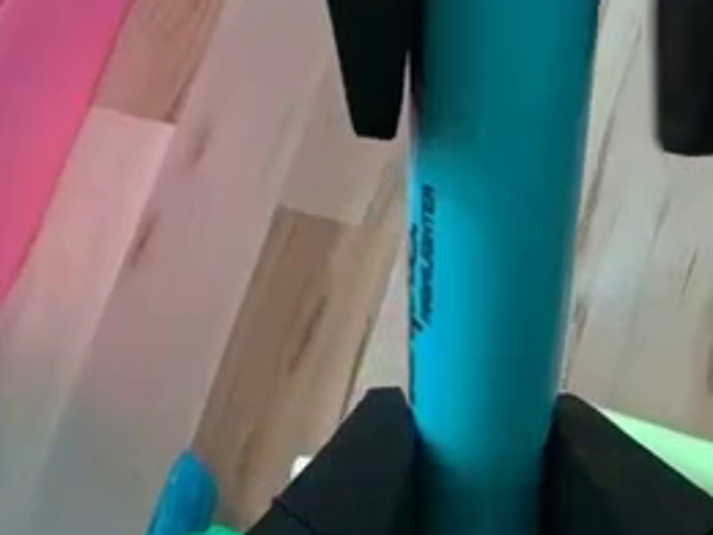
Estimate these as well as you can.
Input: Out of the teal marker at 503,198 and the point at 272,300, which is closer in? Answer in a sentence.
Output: Checking the teal marker at 503,198 against the point at 272,300, the one with less depth is the teal marker at 503,198.
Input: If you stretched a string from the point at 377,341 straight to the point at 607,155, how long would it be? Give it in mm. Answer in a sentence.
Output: The point at 607,155 lies at a distance from the point at 377,341 of about 96 millimetres.
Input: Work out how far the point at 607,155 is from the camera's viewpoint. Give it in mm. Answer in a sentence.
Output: The point at 607,155 lies at roughly 286 millimetres from the camera.
